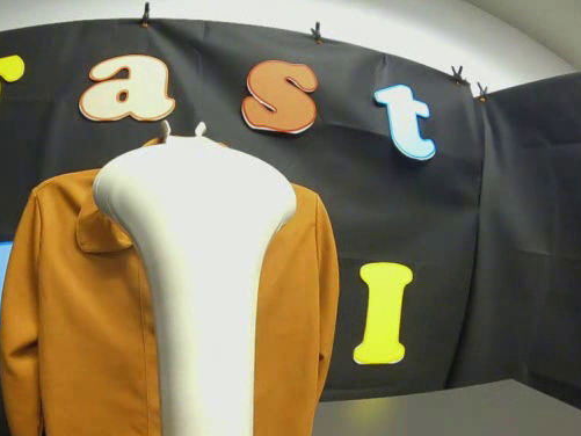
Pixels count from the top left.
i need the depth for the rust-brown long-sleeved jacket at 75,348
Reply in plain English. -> The rust-brown long-sleeved jacket at 75,348 has a depth from the camera of 35.4 cm.
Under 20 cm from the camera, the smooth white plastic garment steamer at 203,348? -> Yes.
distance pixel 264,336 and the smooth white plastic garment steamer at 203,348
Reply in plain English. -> Between pixel 264,336 and the smooth white plastic garment steamer at 203,348, the distance is 33.9 cm.
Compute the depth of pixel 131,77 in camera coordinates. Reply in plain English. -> The photo places pixel 131,77 at a depth of 83.3 cm.
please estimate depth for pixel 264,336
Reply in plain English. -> Pixel 264,336 is at a depth of 43.0 cm.
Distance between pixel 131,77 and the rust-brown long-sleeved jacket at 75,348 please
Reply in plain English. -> The Euclidean distance from pixel 131,77 to the rust-brown long-sleeved jacket at 75,348 measures 76.8 cm.
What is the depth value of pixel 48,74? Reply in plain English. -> The z-distance from the camera to pixel 48,74 is 76.0 cm.
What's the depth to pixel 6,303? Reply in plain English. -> Pixel 6,303 has a depth from the camera of 34.6 cm.
